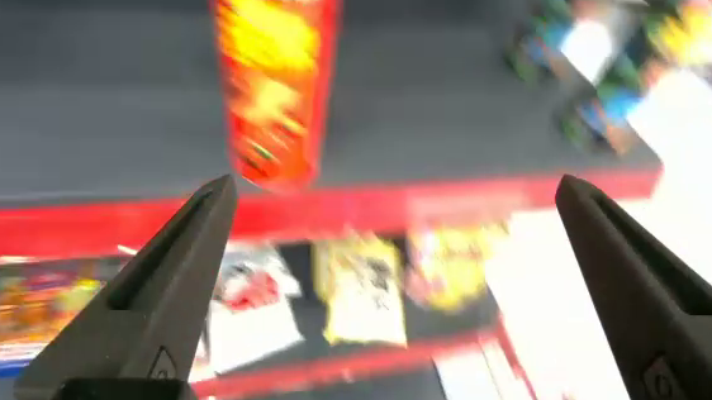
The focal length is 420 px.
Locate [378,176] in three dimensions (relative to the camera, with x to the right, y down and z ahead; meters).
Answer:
(0.019, -0.020, 0.366)

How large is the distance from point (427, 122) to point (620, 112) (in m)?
0.19

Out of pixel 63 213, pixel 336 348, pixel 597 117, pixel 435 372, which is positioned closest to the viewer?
pixel 63 213

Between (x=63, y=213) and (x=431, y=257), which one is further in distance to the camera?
(x=431, y=257)

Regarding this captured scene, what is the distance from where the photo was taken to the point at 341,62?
485mm

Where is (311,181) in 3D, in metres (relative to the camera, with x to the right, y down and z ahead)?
(-0.037, -0.015, 0.347)

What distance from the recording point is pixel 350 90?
44.9cm

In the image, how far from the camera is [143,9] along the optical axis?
0.49 metres

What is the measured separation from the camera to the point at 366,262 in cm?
76.9

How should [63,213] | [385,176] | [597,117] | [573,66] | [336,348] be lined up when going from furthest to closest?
[336,348] → [573,66] → [597,117] → [385,176] → [63,213]

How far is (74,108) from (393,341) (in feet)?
1.81

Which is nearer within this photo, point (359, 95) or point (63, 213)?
point (63, 213)

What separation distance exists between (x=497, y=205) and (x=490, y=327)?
44.8 centimetres

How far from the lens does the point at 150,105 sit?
0.39 metres

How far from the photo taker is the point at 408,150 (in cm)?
39.7

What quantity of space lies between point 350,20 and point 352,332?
1.557ft

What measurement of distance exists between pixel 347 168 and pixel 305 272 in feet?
1.45

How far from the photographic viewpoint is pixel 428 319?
753mm

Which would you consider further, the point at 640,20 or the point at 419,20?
the point at 419,20

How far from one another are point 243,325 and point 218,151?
1.284 ft

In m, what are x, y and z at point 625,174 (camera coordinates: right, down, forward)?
(0.282, -0.027, 0.435)

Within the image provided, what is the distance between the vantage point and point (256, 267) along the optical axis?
0.70 m

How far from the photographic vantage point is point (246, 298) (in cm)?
67.7
